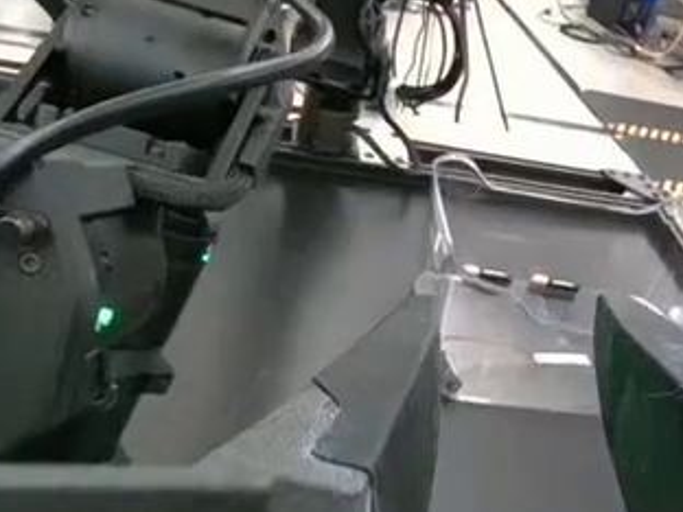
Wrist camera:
Is point 265,268 in excess of 20 cm from the lens? Answer yes or no.
yes
Measure how far point 543,303 and point 233,241 are from each other. Answer in centimetres. Number only.
26.4
What distance separates point 215,99 from the camera, in centimetres? Number only.
24.6
Point 543,303 or point 152,195, which one's closer?
point 152,195
